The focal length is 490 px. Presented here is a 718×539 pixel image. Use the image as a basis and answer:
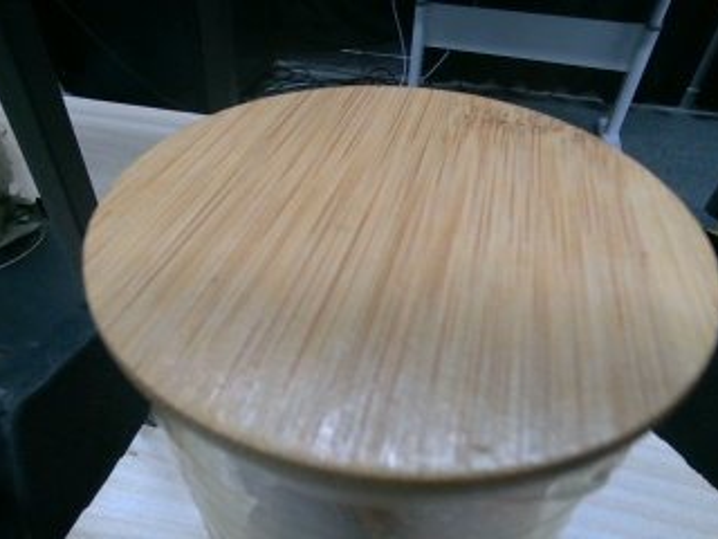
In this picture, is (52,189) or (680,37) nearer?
(52,189)

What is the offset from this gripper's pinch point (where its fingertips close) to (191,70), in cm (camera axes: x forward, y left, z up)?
(151.4, 57.1, 67.8)

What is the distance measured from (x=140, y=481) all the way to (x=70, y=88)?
1898 millimetres

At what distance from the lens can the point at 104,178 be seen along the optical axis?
1.138ft

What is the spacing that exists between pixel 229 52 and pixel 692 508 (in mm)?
254

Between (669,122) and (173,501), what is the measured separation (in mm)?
2265

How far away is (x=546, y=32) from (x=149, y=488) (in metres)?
1.90

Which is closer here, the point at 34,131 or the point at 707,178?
the point at 34,131

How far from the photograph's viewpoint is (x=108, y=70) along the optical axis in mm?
1626

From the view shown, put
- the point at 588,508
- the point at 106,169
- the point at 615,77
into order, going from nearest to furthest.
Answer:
the point at 588,508, the point at 106,169, the point at 615,77

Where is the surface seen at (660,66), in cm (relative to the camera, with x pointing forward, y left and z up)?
(187.5, -114.6, 77.2)

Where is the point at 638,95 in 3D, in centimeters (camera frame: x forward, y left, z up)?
(195.2, -110.5, 68.9)

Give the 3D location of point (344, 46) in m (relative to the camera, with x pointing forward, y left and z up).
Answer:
(2.093, 0.064, 0.961)

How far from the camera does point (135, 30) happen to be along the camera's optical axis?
1.55 metres

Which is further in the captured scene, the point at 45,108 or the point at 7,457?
the point at 45,108

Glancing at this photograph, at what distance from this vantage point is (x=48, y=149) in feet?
0.39

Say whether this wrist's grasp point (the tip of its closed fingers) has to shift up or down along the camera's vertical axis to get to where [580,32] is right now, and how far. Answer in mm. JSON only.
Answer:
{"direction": "up", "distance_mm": 808}

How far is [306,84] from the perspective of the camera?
6.776 ft

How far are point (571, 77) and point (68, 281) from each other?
2.19 m

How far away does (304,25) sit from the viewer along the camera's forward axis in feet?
6.78

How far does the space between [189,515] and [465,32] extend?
6.163ft

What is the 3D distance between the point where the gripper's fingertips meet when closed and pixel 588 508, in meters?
0.14

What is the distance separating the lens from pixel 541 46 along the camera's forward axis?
1716 mm

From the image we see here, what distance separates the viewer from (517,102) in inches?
78.87

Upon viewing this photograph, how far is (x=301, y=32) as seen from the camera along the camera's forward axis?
6.852 ft

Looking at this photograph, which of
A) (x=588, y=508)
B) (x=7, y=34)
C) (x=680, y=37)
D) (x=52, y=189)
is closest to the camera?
(x=7, y=34)

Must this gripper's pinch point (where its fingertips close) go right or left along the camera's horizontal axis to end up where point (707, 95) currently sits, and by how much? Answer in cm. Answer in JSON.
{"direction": "right", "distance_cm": 135.4}
